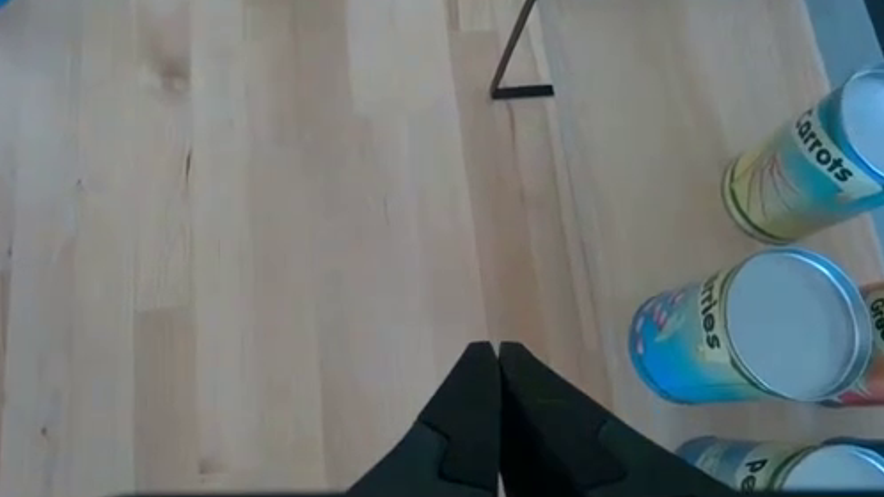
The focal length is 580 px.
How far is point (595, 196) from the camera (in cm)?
36.0
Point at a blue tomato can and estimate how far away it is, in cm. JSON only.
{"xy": [755, 334], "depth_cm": 24.7}
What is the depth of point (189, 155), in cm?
49.2
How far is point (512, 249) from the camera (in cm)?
50.3
